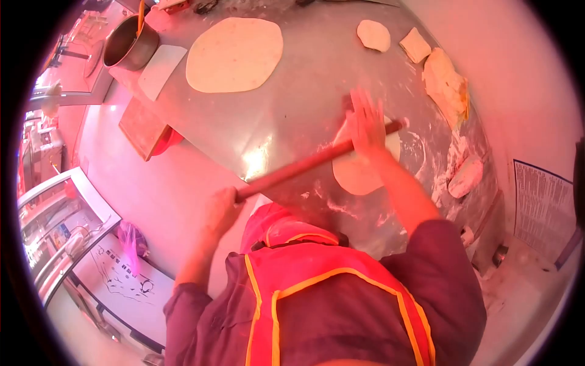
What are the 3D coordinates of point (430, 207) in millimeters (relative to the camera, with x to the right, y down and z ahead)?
(247, 44, 305)

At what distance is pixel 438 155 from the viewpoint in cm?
51.5

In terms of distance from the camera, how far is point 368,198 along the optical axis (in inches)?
19.85

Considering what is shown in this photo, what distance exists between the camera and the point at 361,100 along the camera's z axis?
381 millimetres

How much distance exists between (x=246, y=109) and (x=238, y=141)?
7.7 centimetres

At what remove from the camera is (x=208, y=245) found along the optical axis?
0.318 m

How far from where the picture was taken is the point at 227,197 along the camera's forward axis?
0.375 m

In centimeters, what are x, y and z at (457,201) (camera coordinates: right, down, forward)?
(64.6, 6.5, 59.4)

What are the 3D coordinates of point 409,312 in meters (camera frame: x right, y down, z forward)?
(0.119, 0.142, 0.150)

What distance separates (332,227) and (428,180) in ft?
1.211

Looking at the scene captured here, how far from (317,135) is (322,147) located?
1.21 inches

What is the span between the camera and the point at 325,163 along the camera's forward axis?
17.91 inches

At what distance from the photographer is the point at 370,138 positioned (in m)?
0.388

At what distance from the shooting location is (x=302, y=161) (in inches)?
17.52

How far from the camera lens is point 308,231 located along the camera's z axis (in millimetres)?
444

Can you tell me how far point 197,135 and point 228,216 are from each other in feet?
0.676

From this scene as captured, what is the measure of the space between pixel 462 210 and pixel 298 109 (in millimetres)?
812
